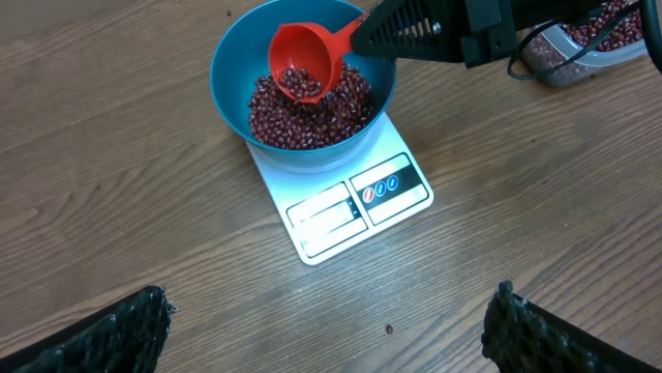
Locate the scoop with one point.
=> [305, 57]
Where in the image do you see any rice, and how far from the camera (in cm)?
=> I can't tell, because I don't see any rice.
